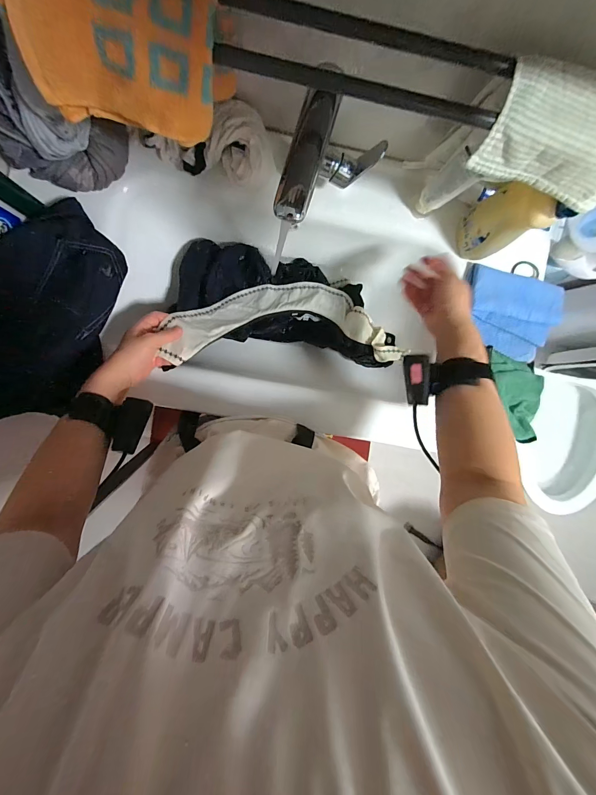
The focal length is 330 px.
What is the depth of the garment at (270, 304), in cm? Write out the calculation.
Edge pixels: (162, 355), (407, 352)
True size ≈ 44.0 cm
Size in the image = sqrt((407 - 162)^2 + (355 - 352)^2) = 245 px
Distance = focal length * true size / size in the image = 330 * 44.0 / 245 = 59.3 cm
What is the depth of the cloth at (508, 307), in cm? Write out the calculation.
Edge pixels: (464, 277), (563, 303)
True size ≈ 17.5 cm
Size in the image = sqrt((563 - 464)^2 + (303 - 277)^2) = 102 px
Distance = focal length * true size / size in the image = 330 * 17.5 / 102 = 56.6 cm
